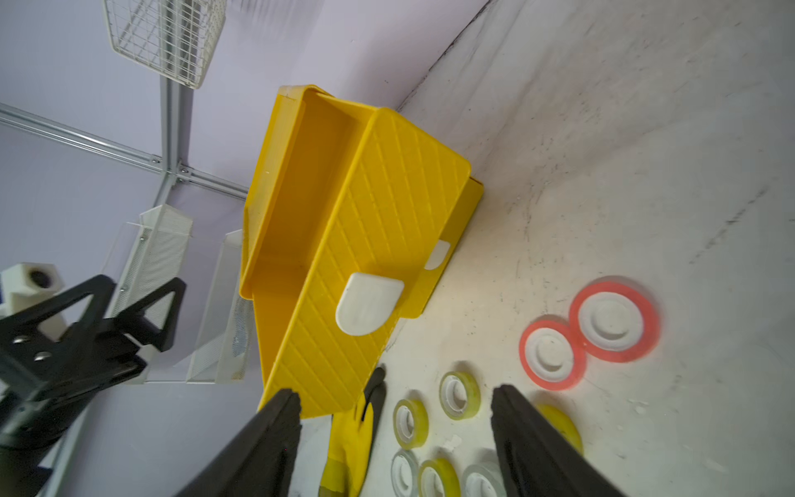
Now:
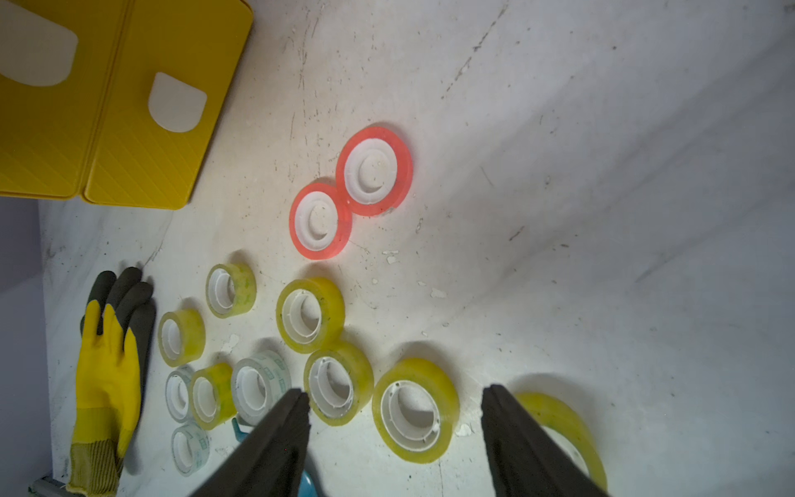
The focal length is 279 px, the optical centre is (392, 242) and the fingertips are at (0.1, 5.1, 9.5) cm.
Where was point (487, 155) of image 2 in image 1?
[768, 327]
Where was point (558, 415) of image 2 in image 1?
out of view
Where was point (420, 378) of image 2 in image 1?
out of view
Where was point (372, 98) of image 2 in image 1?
[603, 255]
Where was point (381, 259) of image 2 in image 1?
[627, 407]
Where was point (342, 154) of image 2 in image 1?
[575, 300]
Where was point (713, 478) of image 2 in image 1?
out of view
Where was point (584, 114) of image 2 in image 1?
out of view
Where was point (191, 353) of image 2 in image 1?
[418, 441]
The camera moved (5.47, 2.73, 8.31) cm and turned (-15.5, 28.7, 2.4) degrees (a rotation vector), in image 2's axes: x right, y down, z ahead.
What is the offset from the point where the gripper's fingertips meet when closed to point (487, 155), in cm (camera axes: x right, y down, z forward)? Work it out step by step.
Same point in image 1: (768, 327)
Lens distortion: small, but non-square pixels can throw off triangulation
Estimated depth ≈ 15.5 cm
Right of the camera ≈ 5.3 cm
Down from the camera ≈ -4.5 cm
From the fingertips = (right, down, depth) − fingertips = (5.3, -4.5, 15.5) − (0.1, 5.1, 9.5) = (5.2, -9.6, 6.0) cm
Between the fingers? no
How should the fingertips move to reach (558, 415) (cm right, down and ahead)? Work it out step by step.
Same point in image 1: out of view, so can't triangulate
Estimated depth ≈ 12.8 cm
Right of the camera ≈ 7.6 cm
Down from the camera ≈ 7.4 cm
From the fingertips = (right, down, depth) − fingertips = (7.6, 7.4, 12.8) − (0.1, 5.1, 9.5) = (7.5, 2.3, 3.3) cm
Between the fingers? no
